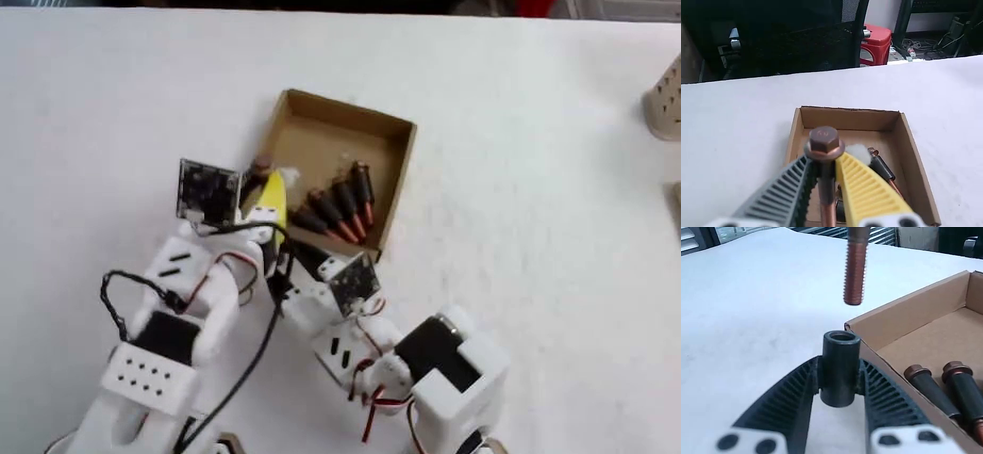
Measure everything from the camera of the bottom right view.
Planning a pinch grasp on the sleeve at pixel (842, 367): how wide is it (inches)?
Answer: 0.7
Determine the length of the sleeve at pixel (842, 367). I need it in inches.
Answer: 1.6
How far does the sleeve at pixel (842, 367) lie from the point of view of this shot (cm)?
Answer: 11.6
